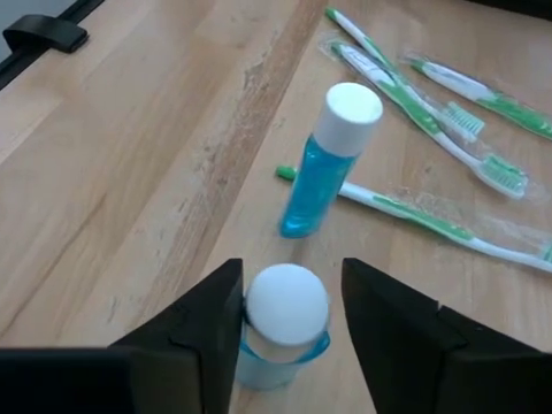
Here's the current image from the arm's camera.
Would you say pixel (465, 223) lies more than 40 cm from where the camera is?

No

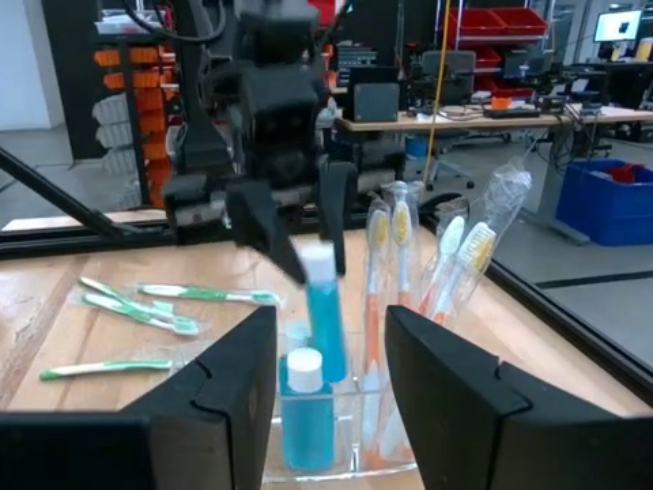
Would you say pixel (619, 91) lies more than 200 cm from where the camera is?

Yes

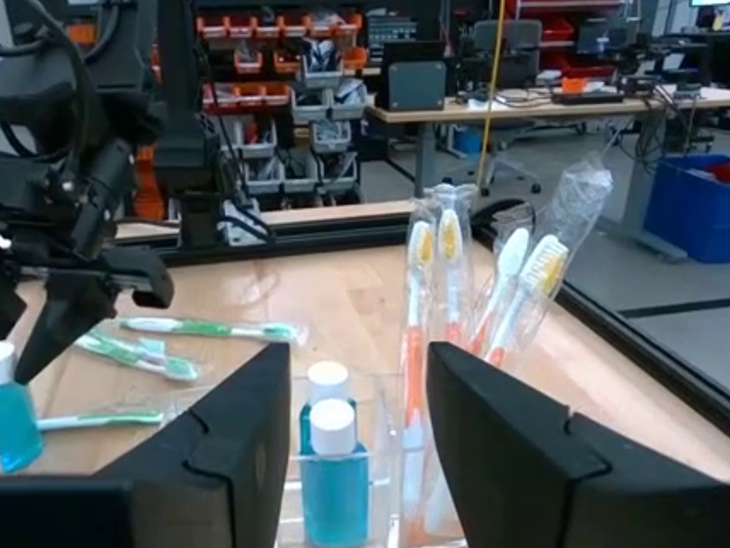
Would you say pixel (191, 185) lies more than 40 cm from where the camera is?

Yes

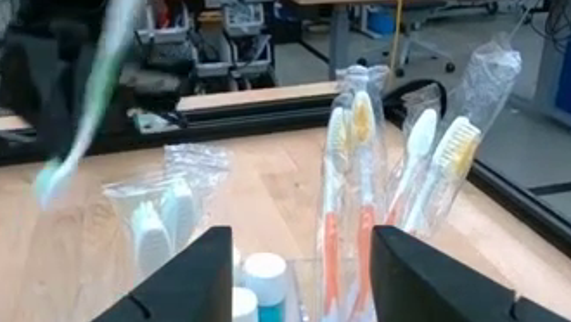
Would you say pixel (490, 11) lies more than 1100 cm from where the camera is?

No

